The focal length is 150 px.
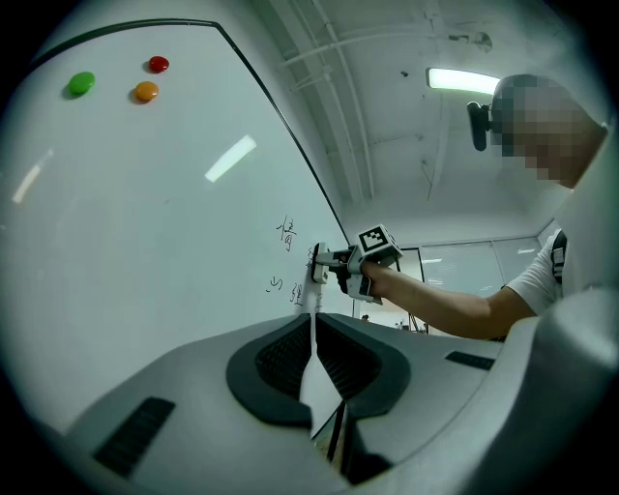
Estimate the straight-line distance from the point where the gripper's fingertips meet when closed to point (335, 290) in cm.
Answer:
45.9

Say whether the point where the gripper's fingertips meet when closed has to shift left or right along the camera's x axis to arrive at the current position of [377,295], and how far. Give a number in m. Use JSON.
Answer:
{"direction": "right", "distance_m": 0.132}

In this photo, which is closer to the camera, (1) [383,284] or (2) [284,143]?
(1) [383,284]

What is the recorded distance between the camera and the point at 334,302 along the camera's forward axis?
51.8 centimetres

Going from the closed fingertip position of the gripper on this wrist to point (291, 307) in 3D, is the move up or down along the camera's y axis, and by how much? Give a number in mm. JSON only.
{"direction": "down", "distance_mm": 79}

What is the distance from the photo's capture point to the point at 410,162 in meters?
1.864

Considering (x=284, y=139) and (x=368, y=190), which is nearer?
(x=284, y=139)

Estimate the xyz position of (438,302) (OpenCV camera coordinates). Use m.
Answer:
(0.230, 0.106, 0.204)

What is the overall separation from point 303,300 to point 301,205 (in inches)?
9.17

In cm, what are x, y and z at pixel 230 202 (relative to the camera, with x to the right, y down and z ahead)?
(-11.2, -5.8, 18.4)

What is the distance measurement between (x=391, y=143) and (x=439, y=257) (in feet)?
5.851

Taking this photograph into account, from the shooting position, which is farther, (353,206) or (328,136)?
(353,206)

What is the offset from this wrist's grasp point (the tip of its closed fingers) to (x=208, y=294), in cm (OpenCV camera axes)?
(-12.7, 0.5, 3.4)

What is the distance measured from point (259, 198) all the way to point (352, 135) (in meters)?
2.117

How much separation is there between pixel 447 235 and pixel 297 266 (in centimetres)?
257.3

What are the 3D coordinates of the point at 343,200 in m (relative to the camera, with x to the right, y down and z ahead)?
(0.628, -0.833, 2.702)

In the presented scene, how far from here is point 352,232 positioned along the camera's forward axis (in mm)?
2413

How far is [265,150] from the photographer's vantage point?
253mm

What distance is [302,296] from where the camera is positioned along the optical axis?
1.075ft

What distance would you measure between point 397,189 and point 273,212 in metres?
2.818

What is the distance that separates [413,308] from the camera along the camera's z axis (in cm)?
23.3

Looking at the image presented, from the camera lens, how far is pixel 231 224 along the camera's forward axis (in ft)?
0.604

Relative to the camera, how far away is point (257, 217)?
0.230 meters

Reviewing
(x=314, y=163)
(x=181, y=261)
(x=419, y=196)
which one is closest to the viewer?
(x=181, y=261)

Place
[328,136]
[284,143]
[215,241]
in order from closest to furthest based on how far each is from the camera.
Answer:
1. [215,241]
2. [284,143]
3. [328,136]

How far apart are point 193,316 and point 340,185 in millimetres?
2633

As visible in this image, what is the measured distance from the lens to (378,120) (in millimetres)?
1468
